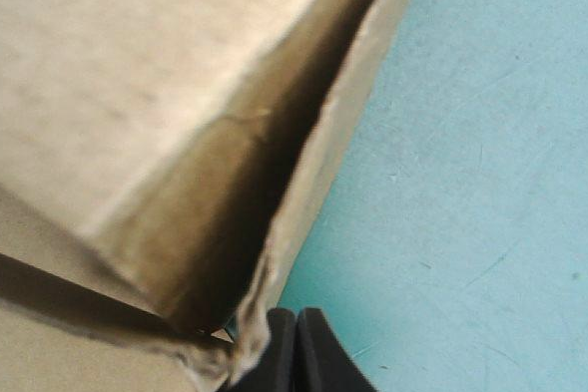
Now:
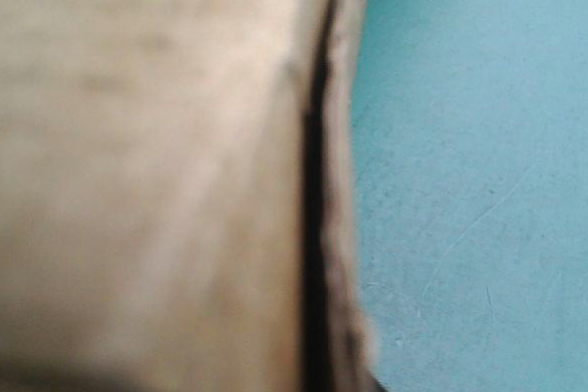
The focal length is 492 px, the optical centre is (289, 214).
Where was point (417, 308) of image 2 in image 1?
[417, 153]
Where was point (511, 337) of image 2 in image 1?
[488, 189]
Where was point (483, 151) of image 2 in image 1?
[524, 13]
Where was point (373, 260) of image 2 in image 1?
[390, 105]
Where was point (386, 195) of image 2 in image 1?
[418, 43]
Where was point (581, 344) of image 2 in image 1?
[545, 205]
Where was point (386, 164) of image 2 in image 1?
[427, 11]
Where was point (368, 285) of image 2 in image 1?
[380, 126]
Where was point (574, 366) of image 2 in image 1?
[532, 221]
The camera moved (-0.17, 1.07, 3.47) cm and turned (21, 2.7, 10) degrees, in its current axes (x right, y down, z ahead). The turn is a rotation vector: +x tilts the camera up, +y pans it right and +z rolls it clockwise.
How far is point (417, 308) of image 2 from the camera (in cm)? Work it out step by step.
Match in image 1: (417, 153)
Lens distortion: small
With the camera's turn undone = (417, 153) rotated by (-21, -2.7, -10) degrees = (397, 315)
Parallax in x = 397 − 417 = -20 px
Pixels from centre = 397 − 289 = 108 px
Depth = (focal length × move right − pixels from centre × move ahead) ÷ parallax = (492 × (-0.17) − 108 × 3.47) ÷ (-20) = (-83.64 − 374.76) ÷ (-20) = -458.4 ÷ (-20) = 22.9 cm
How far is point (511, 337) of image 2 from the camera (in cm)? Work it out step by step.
Match in image 1: (488, 189)
Lens distortion: small
With the camera's turn undone = (488, 189) rotated by (-21, -2.7, -10) degrees = (477, 339)
Parallax in x = 477 − 511 = -34 px
Pixels from centre = 477 − 289 = 188 px
Depth = (focal length × move right − pixels from centre × move ahead) ÷ parallax = (492 × (-0.17) − 188 × 3.47) ÷ (-34) = (-83.64 − 652.36) ÷ (-34) = -736 ÷ (-34) = 21.6 cm
